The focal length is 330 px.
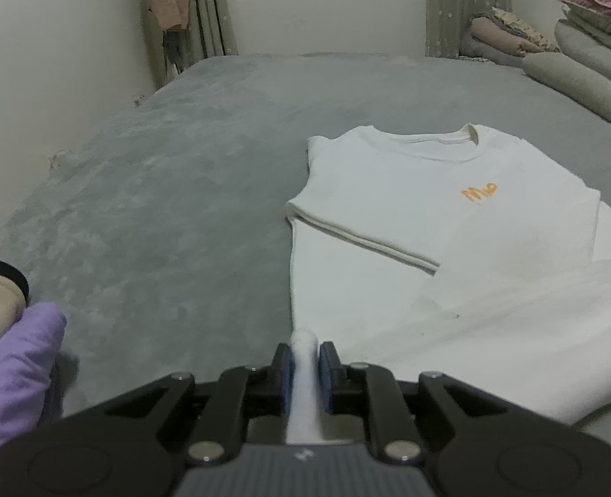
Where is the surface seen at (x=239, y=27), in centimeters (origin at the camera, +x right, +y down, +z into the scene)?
(-47.7, -163.5, 201.6)

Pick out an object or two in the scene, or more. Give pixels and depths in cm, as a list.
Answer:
- soft white shirt [429, 216]: 25.0 cm
- wide bed [189, 180]: 33.7 cm

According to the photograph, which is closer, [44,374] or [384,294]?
[44,374]

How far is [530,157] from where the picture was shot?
0.332 m

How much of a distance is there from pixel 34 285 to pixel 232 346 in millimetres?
201

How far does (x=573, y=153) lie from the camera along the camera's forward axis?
384 mm

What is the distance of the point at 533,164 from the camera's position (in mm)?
319

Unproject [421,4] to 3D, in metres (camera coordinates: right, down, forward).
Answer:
(0.859, -1.852, 1.886)

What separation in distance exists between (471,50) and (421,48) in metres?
0.430

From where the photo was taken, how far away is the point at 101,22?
1295 millimetres

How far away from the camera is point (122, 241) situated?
25.7 cm

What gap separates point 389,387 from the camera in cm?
8.6

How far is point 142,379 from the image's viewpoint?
156 mm

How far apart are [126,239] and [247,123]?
0.969 feet

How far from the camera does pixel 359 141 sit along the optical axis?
36.2 centimetres

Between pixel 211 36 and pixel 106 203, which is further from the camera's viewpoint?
pixel 211 36

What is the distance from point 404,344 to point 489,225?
14.3 cm

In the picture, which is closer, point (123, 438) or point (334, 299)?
point (123, 438)
